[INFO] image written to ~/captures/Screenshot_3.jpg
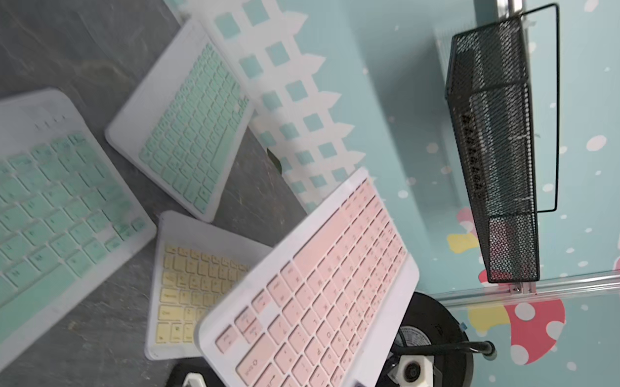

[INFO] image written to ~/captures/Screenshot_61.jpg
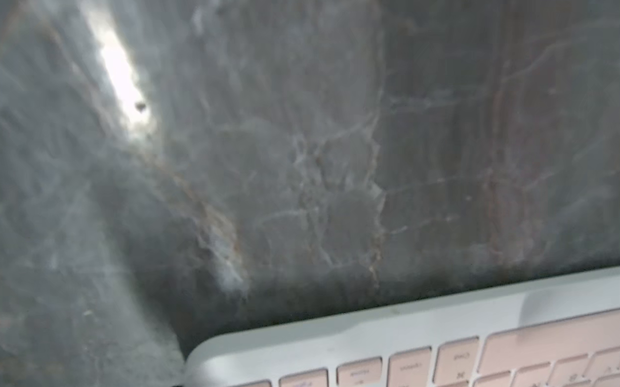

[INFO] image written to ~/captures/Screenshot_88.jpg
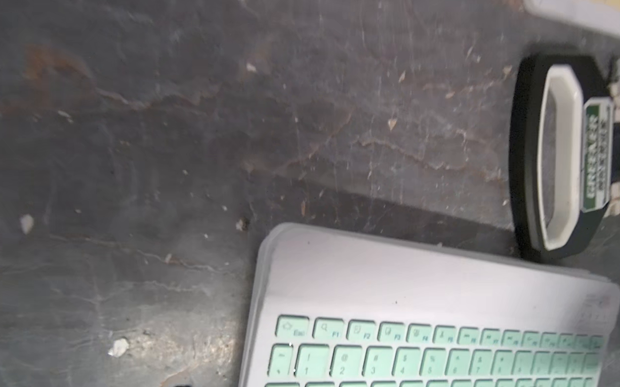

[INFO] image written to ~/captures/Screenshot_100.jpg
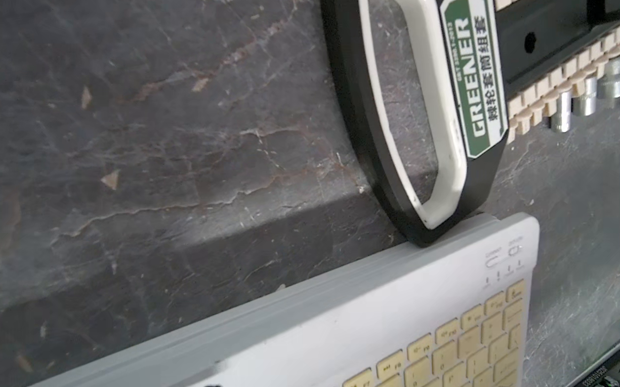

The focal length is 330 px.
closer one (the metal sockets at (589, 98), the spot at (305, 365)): the spot at (305, 365)
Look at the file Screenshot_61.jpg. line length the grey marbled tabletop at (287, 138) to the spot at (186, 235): 32 mm
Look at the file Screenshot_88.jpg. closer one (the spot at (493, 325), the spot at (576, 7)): the spot at (493, 325)
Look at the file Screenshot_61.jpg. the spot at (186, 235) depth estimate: 82 mm
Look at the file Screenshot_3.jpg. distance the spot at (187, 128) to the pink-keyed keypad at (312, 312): 302 mm
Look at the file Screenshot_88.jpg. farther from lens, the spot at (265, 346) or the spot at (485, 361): the spot at (485, 361)
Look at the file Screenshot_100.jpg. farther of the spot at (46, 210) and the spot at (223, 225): the spot at (223, 225)
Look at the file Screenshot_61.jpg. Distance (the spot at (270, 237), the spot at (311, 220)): 11 mm
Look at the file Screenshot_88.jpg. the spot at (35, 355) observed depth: 149 mm
